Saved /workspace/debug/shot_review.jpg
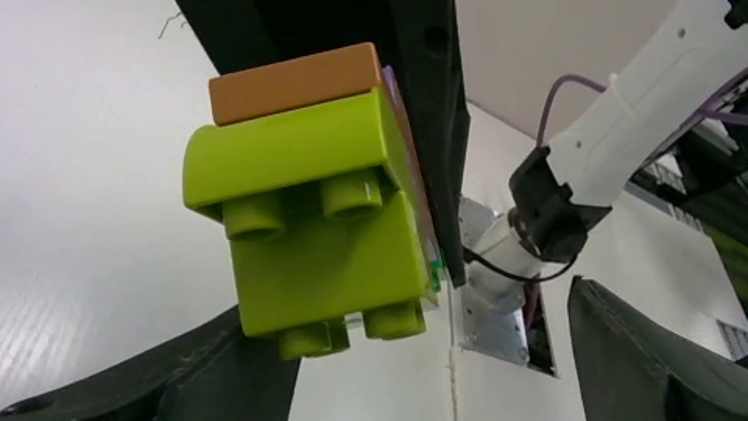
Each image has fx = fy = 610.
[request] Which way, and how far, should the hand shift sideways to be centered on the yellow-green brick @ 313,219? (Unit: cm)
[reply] Just about 1.9 centimetres to the left.
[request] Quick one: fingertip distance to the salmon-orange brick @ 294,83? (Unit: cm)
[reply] I estimate 6.4 centimetres.
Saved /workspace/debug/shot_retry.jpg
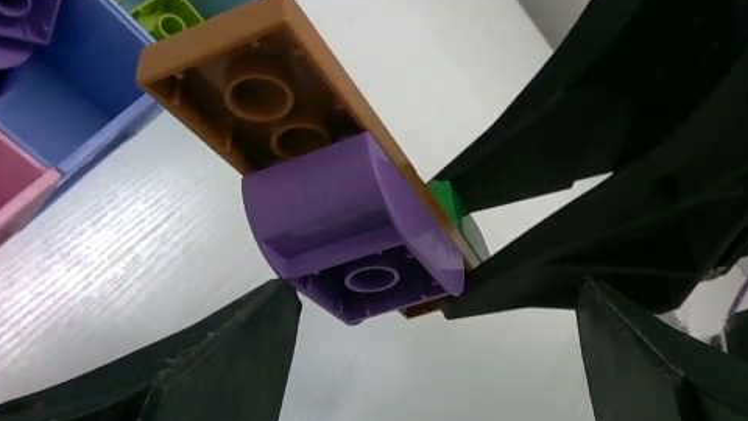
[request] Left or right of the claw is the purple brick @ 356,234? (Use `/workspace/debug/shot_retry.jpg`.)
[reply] Left!
